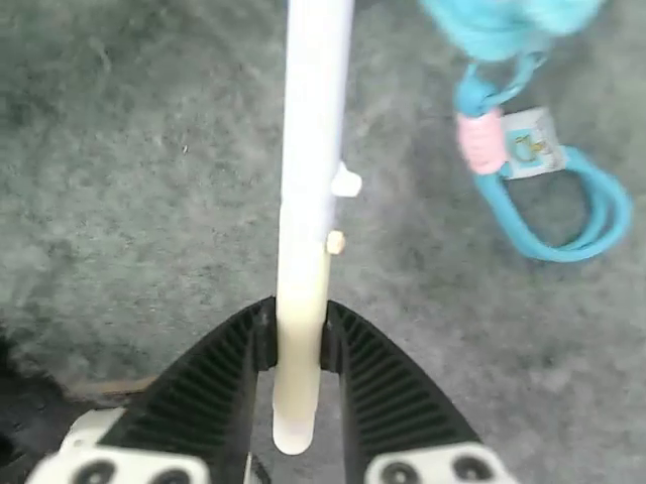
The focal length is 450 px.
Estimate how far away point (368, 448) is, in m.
0.081
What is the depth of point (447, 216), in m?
0.211
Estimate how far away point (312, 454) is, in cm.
24.1
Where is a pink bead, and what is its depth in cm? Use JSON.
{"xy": [480, 135], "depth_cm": 16.7}
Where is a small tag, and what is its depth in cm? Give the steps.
Pixel: (535, 150)
Endpoints: (524, 111), (538, 174)
Size in the image = √((538 - 524)² + (174 - 111)²) = 65 px
True size ≈ 2.9 cm
Depth = focal length × true size / size in the image = 450 × 2.9 / 65 = 20.1 cm
